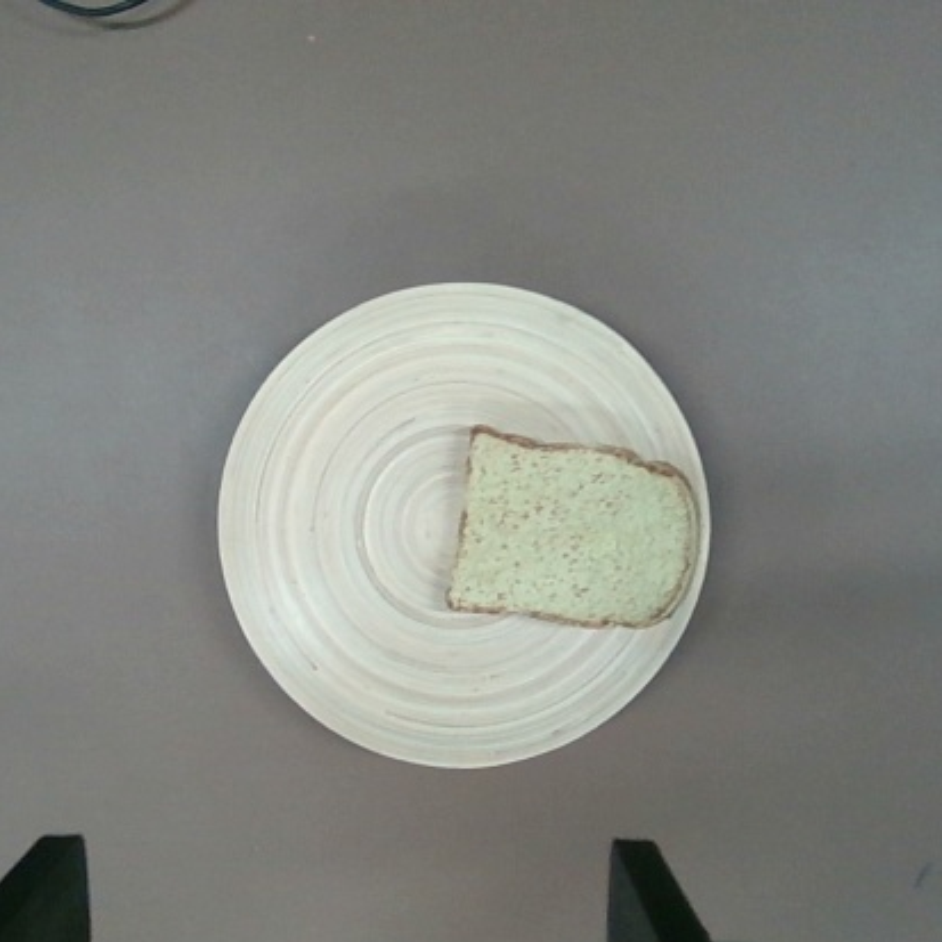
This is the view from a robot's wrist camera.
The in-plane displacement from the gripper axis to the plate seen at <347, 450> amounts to 0.026 metres left and 0.095 metres up.
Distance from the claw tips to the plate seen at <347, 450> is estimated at 0.419 metres.
